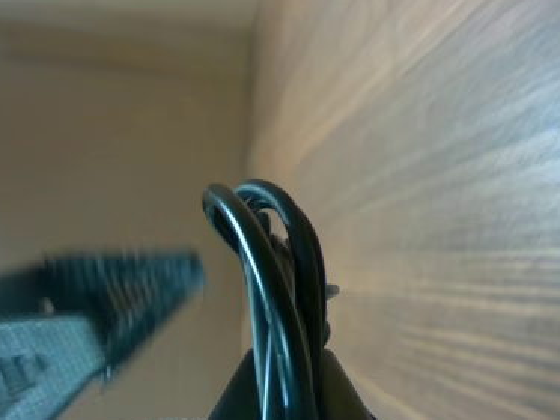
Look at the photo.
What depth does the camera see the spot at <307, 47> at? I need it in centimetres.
roughly 56.1 centimetres

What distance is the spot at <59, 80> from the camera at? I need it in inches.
roughly 37.0 inches

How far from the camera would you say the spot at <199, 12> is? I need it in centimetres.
roughly 93.5 centimetres

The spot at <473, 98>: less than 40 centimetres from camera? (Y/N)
Y

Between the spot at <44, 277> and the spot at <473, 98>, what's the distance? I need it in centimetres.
roughly 22.9 centimetres

